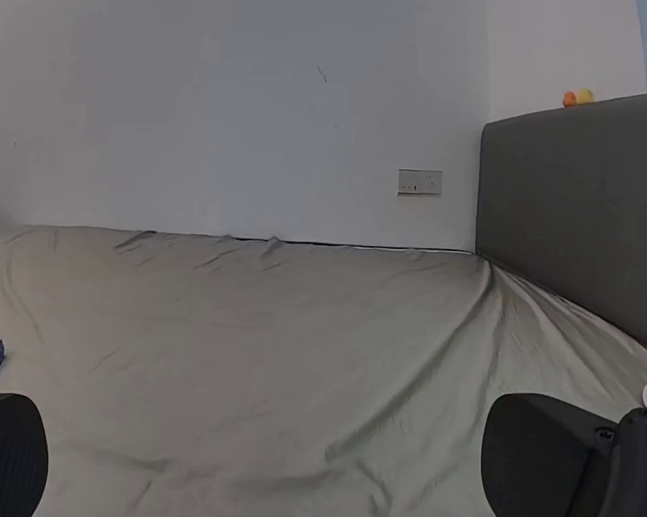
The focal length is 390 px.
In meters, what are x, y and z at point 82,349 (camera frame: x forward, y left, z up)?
(0.555, 0.389, -0.161)

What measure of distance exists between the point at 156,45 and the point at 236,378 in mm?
1355

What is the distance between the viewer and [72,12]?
3.946 ft

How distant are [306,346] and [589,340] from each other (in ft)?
1.909

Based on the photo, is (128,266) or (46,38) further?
(46,38)

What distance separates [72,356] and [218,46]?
125.3 centimetres

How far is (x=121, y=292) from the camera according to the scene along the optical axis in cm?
82.7

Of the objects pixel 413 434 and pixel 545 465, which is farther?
pixel 413 434

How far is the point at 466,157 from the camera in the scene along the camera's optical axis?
1.480 meters

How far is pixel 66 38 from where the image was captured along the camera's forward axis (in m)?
1.231

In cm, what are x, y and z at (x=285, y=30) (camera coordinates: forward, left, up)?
(131.7, 12.4, 86.3)

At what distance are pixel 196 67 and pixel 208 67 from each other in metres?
0.050

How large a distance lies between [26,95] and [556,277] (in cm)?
209.7

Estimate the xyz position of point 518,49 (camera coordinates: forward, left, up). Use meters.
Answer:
(1.168, -0.724, 0.712)

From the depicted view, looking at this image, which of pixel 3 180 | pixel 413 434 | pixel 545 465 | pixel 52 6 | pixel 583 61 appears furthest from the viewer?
pixel 3 180

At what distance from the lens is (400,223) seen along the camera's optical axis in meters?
1.527

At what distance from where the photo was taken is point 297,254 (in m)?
1.311

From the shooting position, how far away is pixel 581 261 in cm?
86.2

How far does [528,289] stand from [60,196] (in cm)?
177.1

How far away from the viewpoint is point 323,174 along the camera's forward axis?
1462 millimetres

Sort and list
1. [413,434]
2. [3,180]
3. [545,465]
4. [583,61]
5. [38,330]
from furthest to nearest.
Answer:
[3,180], [583,61], [38,330], [413,434], [545,465]

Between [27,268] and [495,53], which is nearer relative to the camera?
[27,268]

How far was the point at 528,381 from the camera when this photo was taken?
563 millimetres
